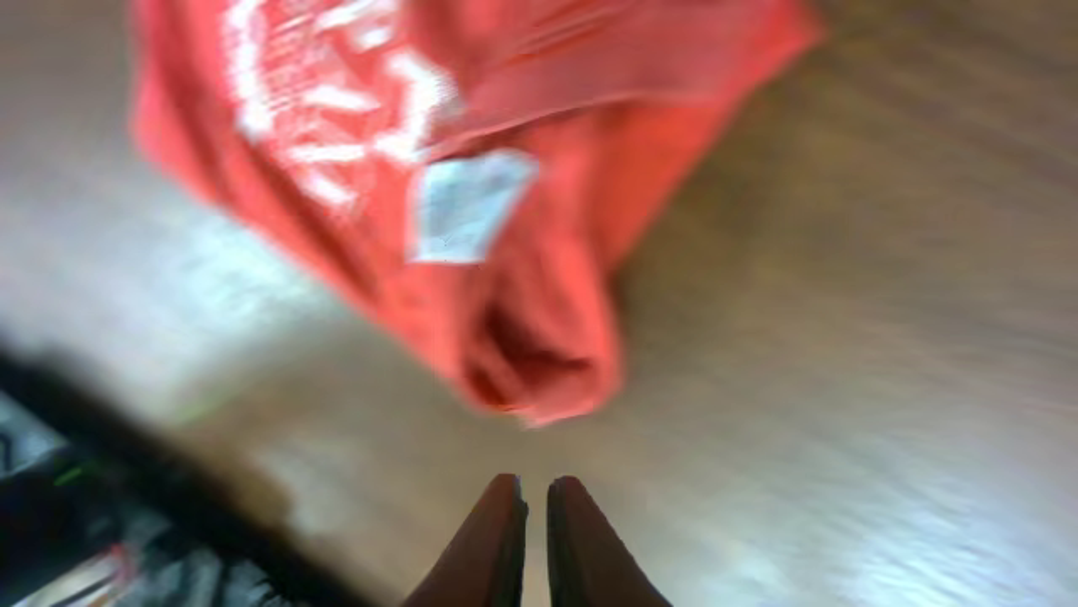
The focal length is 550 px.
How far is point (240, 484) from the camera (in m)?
0.307
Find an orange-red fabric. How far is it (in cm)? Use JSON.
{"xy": [600, 85], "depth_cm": 15.2}
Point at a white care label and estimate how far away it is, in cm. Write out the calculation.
Location: (474, 188)
Opposite edges: (472, 262), (477, 158)
Span in pixels = sqrt((477 - 472)^2 + (262 - 158)^2) = 104 px
Real span ≈ 3.5 cm
Depth = focal length * real span / span in pixels = 550 * 3.5 / 104 = 18.5 cm
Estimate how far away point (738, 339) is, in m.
0.203
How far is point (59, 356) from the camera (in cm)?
33.4
